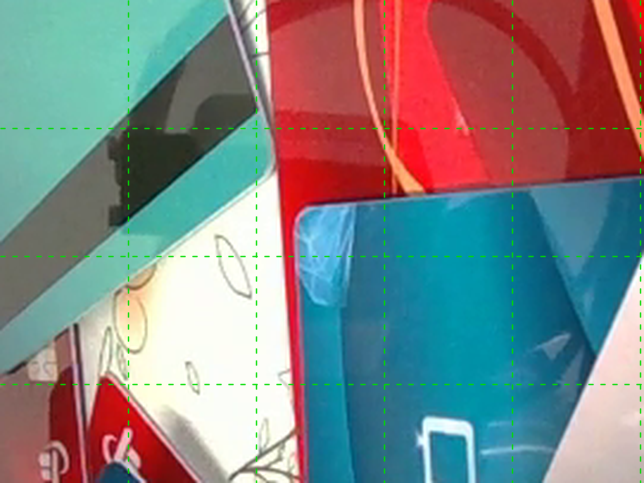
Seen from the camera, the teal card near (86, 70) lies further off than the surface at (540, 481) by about six centimetres.
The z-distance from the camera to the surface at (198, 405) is thirteen centimetres.
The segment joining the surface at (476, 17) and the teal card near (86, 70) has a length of seven centimetres.
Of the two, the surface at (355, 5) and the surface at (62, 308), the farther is the surface at (62, 308).
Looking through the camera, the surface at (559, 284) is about eight centimetres away.
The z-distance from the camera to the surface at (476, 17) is nine centimetres.
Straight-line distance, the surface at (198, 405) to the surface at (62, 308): four centimetres.
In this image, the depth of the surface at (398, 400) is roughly ten centimetres.
